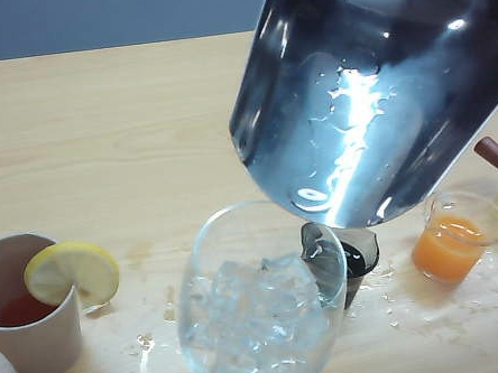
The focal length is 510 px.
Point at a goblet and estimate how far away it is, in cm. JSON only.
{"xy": [259, 317], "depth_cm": 23.2}
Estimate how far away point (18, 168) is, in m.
0.522
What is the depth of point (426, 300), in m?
0.441
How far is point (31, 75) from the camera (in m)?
0.625
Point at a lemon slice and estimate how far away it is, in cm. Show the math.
Location: (75, 274)
Edge pixels: (25, 269), (119, 278)
Size in the image = sqrt((119 - 25)**2 + (278 - 269)**2) = 94 px
Real size ~ 5.8 cm
Depth = focal length * real size / size in the image = 510 * 5.8 / 94 = 31.5 cm
